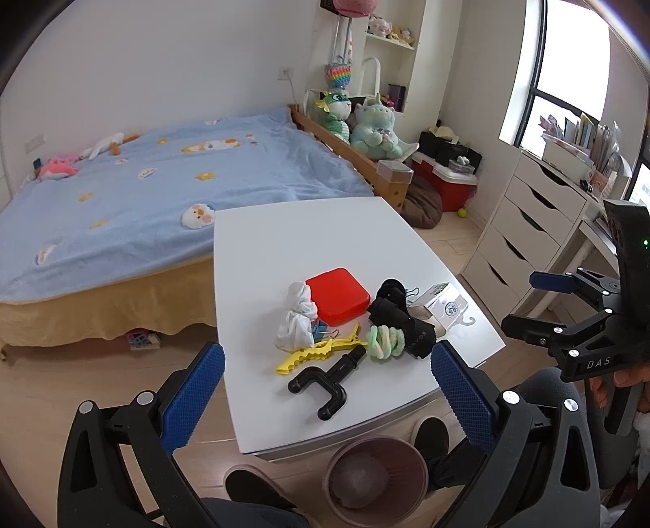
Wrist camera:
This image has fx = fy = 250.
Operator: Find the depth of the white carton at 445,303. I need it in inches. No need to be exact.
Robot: It's about 11in away.
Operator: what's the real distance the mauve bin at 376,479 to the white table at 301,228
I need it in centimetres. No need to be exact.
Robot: My estimate is 62cm.
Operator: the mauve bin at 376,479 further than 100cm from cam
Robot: no
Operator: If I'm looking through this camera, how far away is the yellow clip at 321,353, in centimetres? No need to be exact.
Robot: It's about 24cm away.
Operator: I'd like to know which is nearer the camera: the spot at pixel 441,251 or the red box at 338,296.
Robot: I'd say the red box at 338,296.
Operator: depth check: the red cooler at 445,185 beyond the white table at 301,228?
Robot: yes
